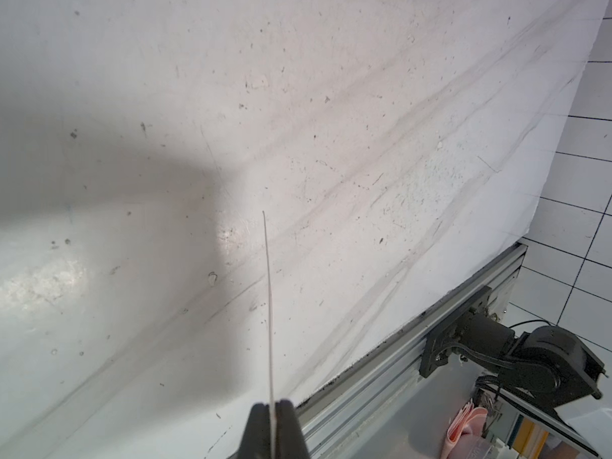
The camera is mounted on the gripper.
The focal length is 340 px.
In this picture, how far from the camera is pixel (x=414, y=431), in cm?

57.8 cm

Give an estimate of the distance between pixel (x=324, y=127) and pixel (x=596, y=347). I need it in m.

0.758 m

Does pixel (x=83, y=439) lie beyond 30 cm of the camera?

no

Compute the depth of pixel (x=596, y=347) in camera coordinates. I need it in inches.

27.2 in

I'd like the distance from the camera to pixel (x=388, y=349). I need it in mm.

386 mm

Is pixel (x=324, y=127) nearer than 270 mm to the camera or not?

yes

